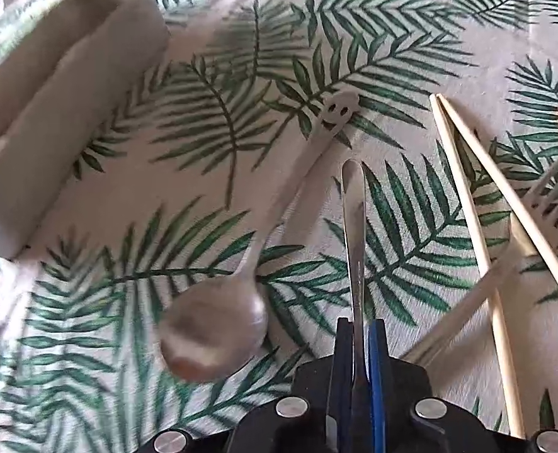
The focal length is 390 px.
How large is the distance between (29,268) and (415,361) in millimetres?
216

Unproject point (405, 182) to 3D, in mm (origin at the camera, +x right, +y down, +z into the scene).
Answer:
(57, -20, 170)

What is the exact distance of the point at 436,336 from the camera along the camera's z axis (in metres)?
0.133

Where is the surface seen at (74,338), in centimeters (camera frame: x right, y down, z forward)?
(-10.6, 5.4, 17.2)

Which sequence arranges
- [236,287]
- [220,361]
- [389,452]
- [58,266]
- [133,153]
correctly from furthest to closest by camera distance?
[133,153] → [58,266] → [236,287] → [220,361] → [389,452]

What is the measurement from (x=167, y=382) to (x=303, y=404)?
0.310 ft

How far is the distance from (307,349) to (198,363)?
4.3 centimetres

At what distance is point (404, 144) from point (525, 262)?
8.1 cm

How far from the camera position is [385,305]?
0.147 m

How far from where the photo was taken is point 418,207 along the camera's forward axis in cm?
16.3

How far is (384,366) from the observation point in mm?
92

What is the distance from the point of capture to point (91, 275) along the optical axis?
18.6 centimetres

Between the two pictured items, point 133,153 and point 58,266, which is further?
point 133,153

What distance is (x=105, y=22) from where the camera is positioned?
0.205 m

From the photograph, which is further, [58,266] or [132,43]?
[132,43]

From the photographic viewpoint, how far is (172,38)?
26.8 centimetres

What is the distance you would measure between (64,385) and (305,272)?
0.136 m

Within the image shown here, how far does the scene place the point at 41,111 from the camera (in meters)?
0.189

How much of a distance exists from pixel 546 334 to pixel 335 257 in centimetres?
9.5

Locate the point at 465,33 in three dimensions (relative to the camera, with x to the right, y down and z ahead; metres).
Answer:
(0.116, -0.130, 0.211)

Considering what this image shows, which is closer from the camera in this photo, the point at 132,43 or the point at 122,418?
the point at 122,418

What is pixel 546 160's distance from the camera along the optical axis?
0.159 meters

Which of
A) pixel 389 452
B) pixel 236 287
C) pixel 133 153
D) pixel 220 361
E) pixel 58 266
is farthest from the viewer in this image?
pixel 133 153
